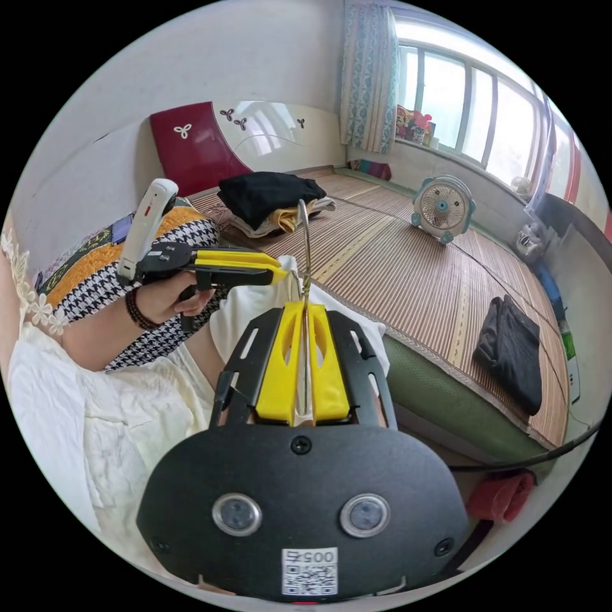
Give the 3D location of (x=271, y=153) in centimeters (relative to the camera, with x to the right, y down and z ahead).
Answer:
(-25.8, -112.8, 99.2)

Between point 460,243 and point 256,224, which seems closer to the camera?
point 256,224

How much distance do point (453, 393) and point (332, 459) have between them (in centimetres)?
51.7

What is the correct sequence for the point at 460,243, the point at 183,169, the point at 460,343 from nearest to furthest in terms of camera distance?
1. the point at 460,343
2. the point at 183,169
3. the point at 460,243

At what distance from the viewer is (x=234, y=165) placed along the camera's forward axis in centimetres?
85.7

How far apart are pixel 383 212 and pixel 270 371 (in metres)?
1.135

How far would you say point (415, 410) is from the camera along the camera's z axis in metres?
0.417

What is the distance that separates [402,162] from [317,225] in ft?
5.411

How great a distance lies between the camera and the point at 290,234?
0.710m

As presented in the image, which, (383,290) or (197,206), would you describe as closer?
(383,290)

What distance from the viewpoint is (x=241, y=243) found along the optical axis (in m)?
0.664

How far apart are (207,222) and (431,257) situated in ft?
3.077

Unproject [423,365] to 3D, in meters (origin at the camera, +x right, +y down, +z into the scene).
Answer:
(0.302, 0.147, 0.392)

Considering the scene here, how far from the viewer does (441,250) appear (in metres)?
0.712

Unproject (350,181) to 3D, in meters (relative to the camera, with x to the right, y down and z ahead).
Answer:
(0.405, -1.181, 1.385)

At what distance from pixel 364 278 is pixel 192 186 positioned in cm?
104.2

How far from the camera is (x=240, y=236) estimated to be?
0.692 metres

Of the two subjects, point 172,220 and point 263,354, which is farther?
point 172,220

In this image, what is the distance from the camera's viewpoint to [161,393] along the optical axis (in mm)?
218

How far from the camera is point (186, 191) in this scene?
2.413 ft

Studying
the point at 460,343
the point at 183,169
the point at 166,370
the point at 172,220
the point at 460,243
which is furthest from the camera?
the point at 460,243

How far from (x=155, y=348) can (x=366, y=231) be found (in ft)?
3.418

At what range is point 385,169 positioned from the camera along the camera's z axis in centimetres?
150.4
